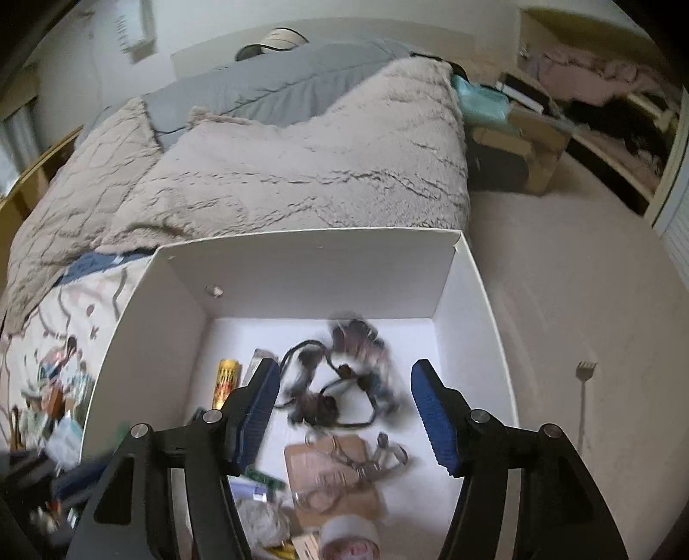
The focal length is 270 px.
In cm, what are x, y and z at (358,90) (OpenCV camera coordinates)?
(1.8, -34.0, 34.3)

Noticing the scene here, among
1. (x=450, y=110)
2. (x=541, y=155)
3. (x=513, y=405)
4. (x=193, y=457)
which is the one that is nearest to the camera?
(x=193, y=457)

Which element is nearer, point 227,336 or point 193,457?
point 193,457

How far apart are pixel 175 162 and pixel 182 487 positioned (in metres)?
0.533

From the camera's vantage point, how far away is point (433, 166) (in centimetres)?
23.1

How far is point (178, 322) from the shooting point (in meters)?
0.223

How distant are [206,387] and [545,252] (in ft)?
1.651

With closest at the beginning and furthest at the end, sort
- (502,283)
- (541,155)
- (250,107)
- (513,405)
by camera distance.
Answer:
(513,405) → (502,283) → (541,155) → (250,107)

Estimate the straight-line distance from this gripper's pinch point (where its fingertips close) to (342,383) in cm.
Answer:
11.0

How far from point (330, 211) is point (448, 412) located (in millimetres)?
208

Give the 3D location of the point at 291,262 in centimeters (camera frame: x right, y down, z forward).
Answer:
(-4.5, -2.7, 20.9)

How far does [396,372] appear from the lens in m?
0.234

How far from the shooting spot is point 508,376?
110 millimetres

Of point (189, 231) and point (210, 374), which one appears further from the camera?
point (189, 231)

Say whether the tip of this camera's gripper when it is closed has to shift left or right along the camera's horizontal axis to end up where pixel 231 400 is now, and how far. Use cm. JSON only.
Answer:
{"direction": "left", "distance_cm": 4.2}

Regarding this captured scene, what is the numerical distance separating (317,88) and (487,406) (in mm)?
684

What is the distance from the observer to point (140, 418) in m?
0.152

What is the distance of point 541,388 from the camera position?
21.9 cm

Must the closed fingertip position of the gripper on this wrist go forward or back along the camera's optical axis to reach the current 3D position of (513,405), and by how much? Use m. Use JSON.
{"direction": "back", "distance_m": 0.028}

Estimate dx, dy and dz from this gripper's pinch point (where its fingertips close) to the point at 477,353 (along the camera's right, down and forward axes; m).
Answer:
(0.081, -0.001, 0.022)

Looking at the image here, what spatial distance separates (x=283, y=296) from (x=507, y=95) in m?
0.514

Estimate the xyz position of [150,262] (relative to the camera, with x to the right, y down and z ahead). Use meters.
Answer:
(-0.171, -0.029, 0.183)

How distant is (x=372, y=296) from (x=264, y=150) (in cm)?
29.7

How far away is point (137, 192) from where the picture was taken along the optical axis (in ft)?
1.222

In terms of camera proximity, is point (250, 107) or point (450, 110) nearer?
point (450, 110)

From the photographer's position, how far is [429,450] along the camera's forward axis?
188mm

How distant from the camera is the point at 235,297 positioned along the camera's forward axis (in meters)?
0.250
